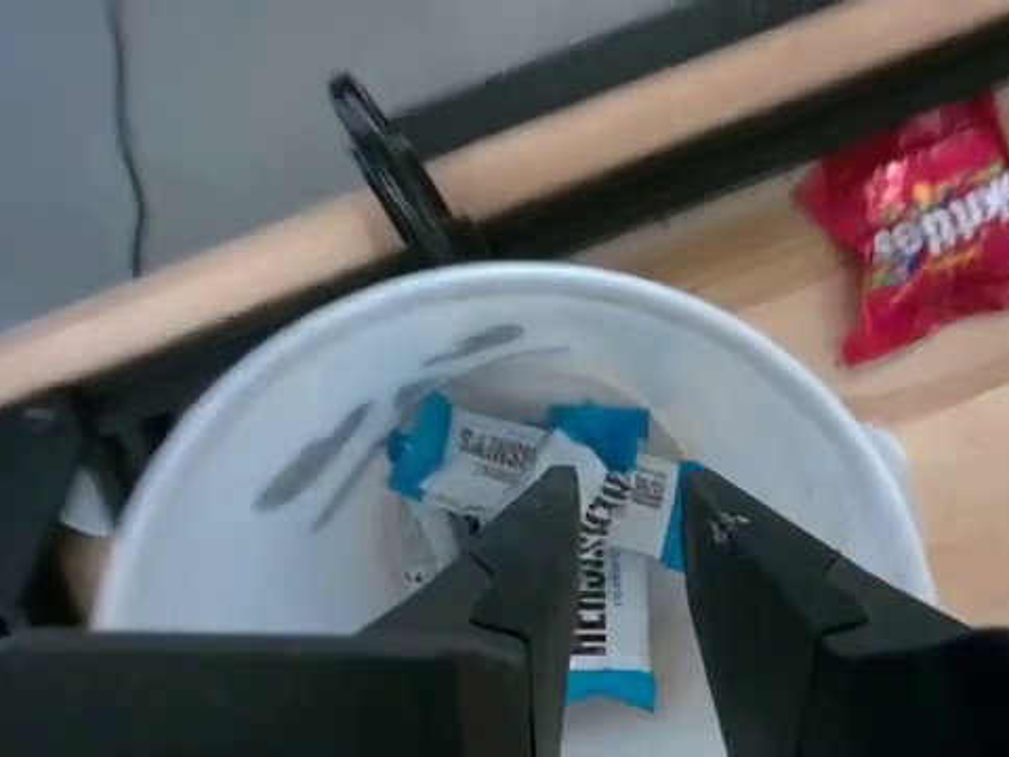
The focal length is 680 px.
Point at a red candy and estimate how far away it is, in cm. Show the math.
Pixel: (917, 196)
Opposite edges: (892, 133), (956, 318)
Span in the image = √((956 − 892)² + (318 − 133)²) = 196 px
Actual span ≈ 6.5 cm
Distance = focal length × actual span ÷ span in the image = 680 × 6.5 ÷ 196 = 22.6 cm
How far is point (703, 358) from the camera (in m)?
0.132
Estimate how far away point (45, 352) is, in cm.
21.4
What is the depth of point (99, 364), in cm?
21.2
